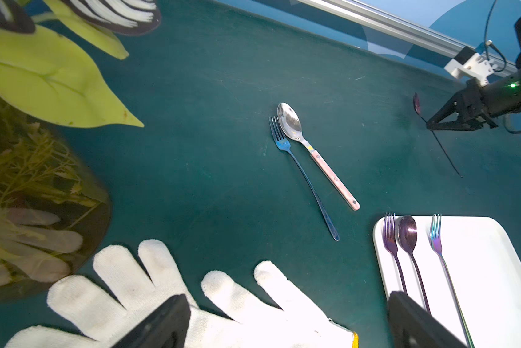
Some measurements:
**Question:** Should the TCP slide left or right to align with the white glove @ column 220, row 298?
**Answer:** left

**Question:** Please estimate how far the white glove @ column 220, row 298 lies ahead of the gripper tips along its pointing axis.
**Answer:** 8.4 cm

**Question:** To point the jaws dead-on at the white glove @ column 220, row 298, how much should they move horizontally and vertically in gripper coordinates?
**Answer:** 7.5 cm left, 12.8 cm down

